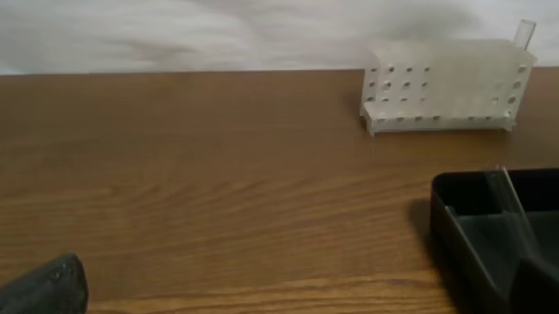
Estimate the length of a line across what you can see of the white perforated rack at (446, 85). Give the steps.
Actual span ≈ 18.7 cm
Edge pixels: (366, 78), (530, 75)
Apparent span = √((530 - 366)² + (78 - 75)²) = 164 px
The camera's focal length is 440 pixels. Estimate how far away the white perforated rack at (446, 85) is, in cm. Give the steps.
Depth = focal length · actual span / apparent span = 440 · 18.7 / 164 = 50.2 cm
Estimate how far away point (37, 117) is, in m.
0.499
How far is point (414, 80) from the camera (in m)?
0.477
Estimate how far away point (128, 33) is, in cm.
58.8
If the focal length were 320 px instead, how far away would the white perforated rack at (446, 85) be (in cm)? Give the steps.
Depth = focal length · actual span / apparent span = 320 · 18.7 / 164 = 36.5 cm
